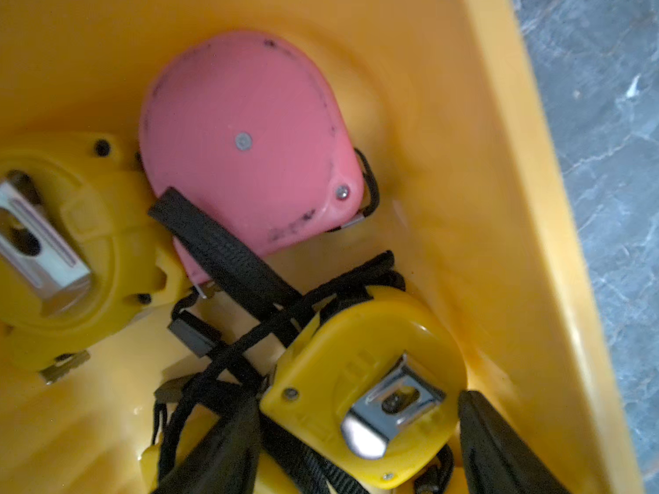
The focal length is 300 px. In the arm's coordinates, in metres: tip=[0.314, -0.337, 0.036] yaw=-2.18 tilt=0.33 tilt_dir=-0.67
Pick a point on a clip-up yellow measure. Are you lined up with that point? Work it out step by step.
Clip-up yellow measure: pixel (370, 372)
Going straight down, the gripper lands at: (355, 412)
Offset right in the image: about 0.004 m
Offset up in the image: about 0.019 m
Image right, in the arm's axes = (cos(yaw), sin(yaw)) = (cos(-2.18), sin(-2.18)) = (-0.572, -0.820)
Image up, in the arm's axes = (-sin(yaw), cos(yaw)) = (0.820, -0.572)
Move = offset right * image right + offset up * image up = 0.004 * (-0.572, -0.820) + 0.019 * (0.820, -0.572) = (0.013, -0.014) m
Goal = tip + move = (0.314, -0.337) + (0.013, -0.014) = (0.327, -0.351) m
Length of the move = sqrt(0.013^2 + (-0.014)^2) = 0.019 m
Lined up (within 0.02 m)? 0.019 < 0.02, so yes
